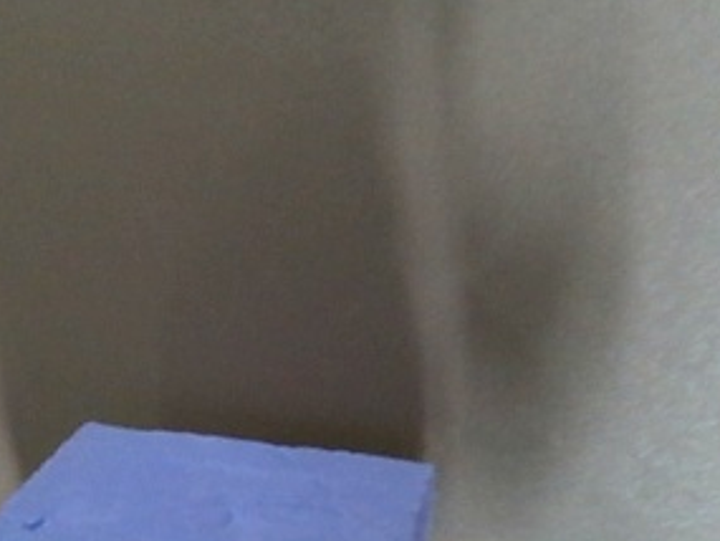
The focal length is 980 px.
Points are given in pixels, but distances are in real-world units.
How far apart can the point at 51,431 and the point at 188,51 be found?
0.076 metres

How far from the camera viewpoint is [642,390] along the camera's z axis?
160 millimetres

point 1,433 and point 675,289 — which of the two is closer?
point 675,289

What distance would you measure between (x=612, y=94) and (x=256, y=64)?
54 mm

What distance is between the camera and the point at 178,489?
0.483ft

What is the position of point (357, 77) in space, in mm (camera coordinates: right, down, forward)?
(-1, -30, 156)

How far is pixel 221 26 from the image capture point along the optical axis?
15.8cm

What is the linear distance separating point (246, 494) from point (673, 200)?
78 millimetres

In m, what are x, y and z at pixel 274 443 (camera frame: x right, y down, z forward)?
(-0.015, 0.030, 0.165)

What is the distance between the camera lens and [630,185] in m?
0.153

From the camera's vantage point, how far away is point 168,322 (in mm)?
172

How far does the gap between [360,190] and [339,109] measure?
0.043 ft

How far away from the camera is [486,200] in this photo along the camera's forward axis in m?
0.157

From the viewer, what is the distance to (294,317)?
0.550 feet

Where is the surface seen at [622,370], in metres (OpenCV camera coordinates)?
(0.041, 0.016, 0.160)

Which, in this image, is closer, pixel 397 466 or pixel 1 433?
pixel 397 466

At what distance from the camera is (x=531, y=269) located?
15.9cm

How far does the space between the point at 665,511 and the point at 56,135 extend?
12.0 centimetres

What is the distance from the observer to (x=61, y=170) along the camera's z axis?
0.168 metres

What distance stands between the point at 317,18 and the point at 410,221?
0.035 meters
